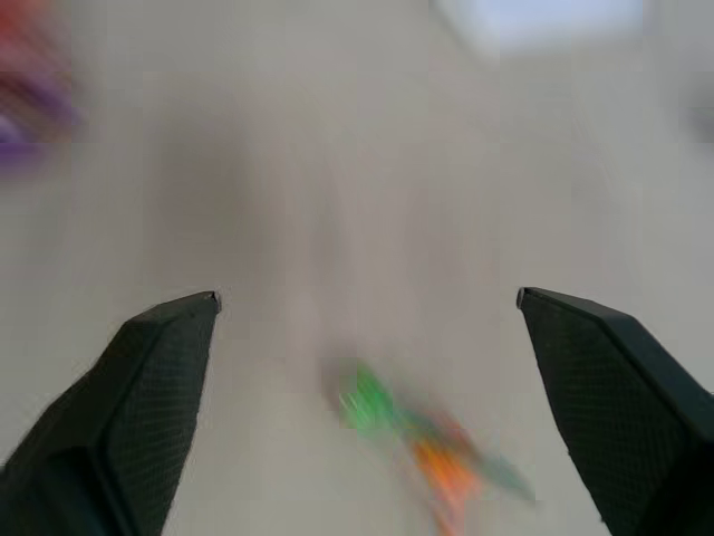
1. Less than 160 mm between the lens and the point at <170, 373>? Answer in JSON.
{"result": true}
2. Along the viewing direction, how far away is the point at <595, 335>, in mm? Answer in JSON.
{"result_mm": 73}
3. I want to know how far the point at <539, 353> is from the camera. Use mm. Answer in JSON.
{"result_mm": 96}
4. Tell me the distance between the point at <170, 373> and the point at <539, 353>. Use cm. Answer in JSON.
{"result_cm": 7.5}
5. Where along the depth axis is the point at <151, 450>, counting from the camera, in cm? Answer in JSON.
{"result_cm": 6.6}
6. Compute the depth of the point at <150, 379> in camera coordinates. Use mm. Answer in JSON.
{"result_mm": 66}
